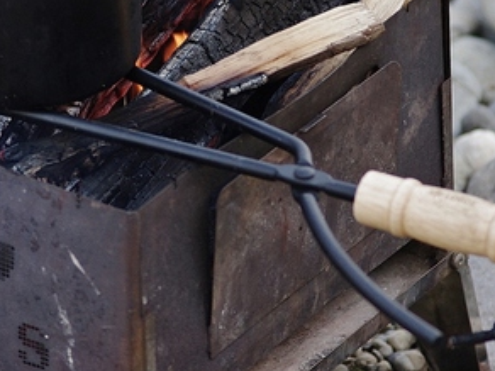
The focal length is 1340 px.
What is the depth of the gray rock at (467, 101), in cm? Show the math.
Endpoints: (454, 58), (456, 136)
Real size ≈ 26.7 cm
Apparent size = √((456 - 454)² + (136 - 58)²) = 78 px
Distance from the camera = focal length × real size / apparent size = 1340 × 26.7 / 78 = 458.7 cm
